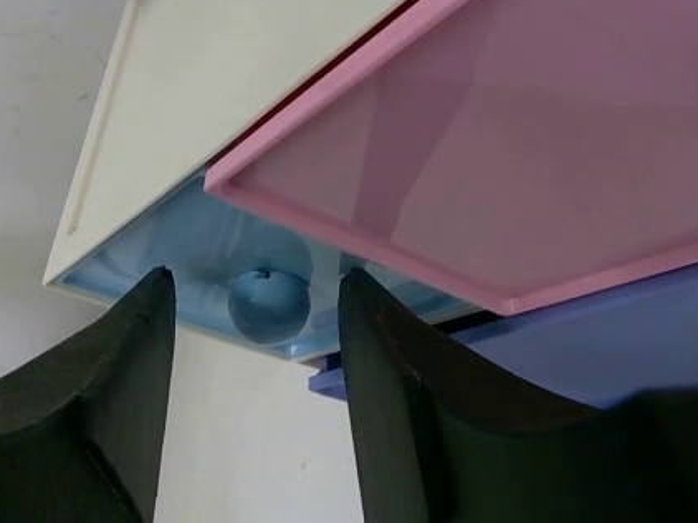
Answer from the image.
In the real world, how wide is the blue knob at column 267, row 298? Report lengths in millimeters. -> Approximately 18mm.
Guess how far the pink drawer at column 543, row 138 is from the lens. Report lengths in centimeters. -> Approximately 9.4cm.
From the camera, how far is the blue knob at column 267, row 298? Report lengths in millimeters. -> Approximately 143mm.
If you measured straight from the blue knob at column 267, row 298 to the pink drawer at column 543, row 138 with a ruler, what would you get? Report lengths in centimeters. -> Approximately 7.1cm.
